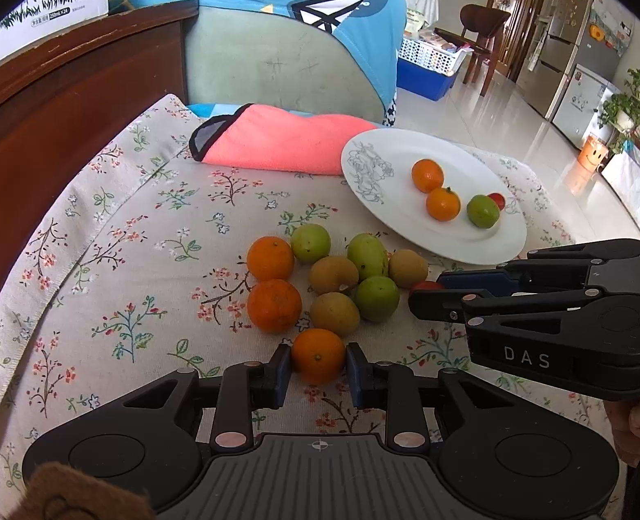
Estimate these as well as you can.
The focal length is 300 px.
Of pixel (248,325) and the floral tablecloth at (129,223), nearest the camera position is pixel (248,325).
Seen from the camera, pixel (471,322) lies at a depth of 11.4 cm.
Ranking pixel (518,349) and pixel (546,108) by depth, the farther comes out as pixel (546,108).
